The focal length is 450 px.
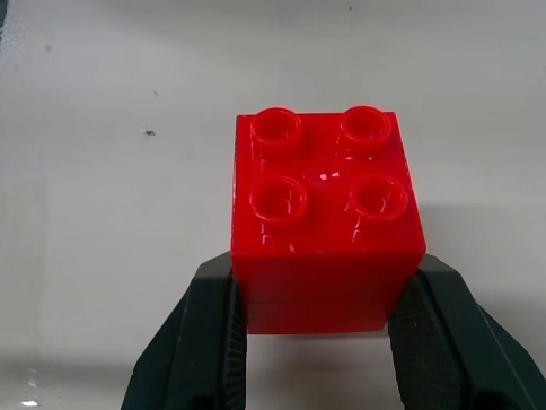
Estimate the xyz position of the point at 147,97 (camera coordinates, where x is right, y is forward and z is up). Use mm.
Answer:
(-42, 148, 36)

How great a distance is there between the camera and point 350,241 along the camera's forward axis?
0.237ft

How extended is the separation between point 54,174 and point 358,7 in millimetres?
121

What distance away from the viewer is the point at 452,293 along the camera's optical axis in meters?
0.073

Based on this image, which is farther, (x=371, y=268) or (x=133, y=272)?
(x=133, y=272)

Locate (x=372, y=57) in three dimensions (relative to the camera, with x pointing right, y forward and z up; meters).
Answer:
(0.034, 0.153, 0.051)

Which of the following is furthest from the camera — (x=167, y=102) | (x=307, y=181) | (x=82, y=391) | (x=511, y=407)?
(x=167, y=102)

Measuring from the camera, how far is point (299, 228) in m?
0.074

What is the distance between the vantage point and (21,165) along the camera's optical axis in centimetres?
13.7

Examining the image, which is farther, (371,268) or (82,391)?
(82,391)

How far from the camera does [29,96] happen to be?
0.152 meters

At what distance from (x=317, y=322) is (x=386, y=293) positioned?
15 millimetres

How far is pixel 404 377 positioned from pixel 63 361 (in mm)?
80

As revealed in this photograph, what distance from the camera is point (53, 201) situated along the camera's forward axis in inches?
5.12

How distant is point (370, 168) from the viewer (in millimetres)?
81

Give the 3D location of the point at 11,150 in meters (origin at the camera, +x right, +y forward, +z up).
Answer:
(-0.083, 0.140, 0.017)

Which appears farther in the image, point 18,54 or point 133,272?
point 18,54

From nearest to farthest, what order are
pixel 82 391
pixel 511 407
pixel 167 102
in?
pixel 511 407, pixel 82 391, pixel 167 102

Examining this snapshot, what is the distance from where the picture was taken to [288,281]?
7.9 centimetres

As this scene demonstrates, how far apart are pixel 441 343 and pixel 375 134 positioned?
0.039 meters

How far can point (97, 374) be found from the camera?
0.105 meters

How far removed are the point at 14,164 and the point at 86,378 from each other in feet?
0.239
